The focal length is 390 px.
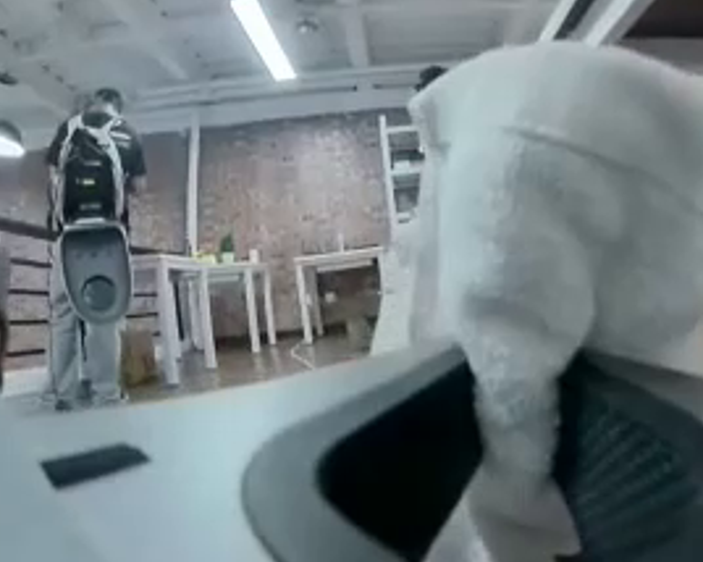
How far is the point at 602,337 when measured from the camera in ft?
0.291

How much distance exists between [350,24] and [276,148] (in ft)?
5.930

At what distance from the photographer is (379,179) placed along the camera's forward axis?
4.503 meters

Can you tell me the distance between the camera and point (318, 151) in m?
4.595

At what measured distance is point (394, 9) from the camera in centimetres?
302.3

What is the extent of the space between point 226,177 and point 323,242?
4.455 ft

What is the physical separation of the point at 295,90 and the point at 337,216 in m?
1.582

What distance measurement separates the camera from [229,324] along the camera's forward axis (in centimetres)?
468.0

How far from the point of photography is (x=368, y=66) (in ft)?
13.005

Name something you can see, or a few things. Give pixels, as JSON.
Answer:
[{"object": "white cloth", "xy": [588, 172]}]

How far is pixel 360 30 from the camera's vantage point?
330.6 cm

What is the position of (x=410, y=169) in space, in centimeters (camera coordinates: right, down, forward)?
(54.8, -109.2, 390.0)

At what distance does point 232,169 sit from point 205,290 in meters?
1.930

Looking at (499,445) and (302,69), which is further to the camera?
(302,69)

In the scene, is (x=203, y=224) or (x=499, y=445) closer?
(x=499, y=445)

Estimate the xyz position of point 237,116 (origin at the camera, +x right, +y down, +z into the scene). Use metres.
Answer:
(-1.444, -1.817, 4.685)

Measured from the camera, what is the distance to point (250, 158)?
4686mm
